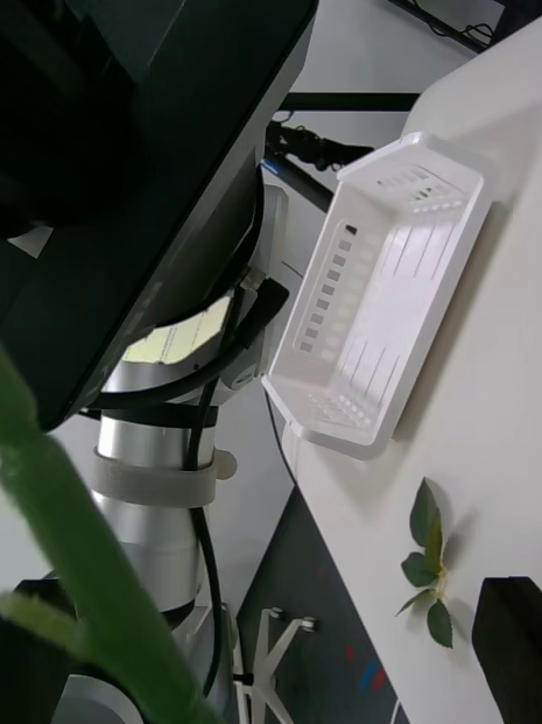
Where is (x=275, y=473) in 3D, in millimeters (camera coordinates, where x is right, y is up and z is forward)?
(26, -631, 2579)

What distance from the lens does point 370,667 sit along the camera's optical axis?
5.176ft

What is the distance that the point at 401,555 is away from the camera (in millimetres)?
487

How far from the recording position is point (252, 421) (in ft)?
8.064

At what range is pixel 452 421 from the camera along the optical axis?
478mm

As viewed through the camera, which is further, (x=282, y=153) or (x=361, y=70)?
(x=361, y=70)

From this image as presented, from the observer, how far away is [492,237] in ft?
1.675

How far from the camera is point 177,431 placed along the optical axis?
0.776ft

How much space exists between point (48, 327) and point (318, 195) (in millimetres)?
1071

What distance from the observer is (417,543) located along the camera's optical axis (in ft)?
1.472

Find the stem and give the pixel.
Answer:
(72,539)

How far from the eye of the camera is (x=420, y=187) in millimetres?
601

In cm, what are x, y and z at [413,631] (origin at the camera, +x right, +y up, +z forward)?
(13.7, -26.0, 43.8)

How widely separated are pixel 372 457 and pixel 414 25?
87.09 inches

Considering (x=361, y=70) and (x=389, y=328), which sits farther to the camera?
(x=361, y=70)

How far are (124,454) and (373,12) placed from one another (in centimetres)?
236.4

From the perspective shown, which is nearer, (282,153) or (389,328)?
(389,328)

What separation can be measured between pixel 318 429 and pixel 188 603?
312mm
